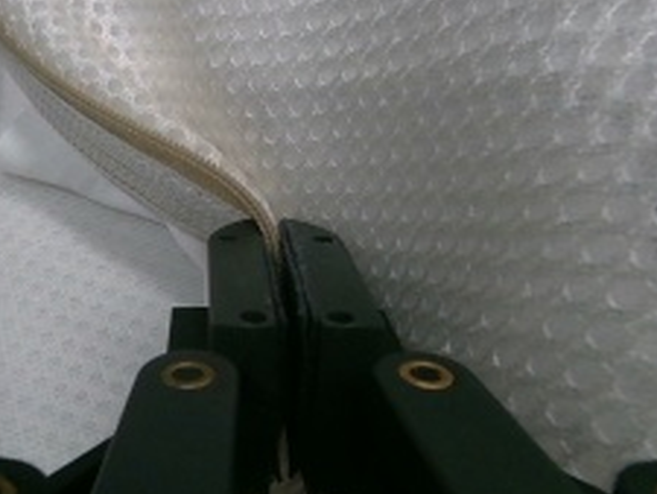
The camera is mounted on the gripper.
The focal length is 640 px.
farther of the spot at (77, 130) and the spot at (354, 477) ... The spot at (77, 130)
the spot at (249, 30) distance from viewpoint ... 5.3 in
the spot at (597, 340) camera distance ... 3.4 in
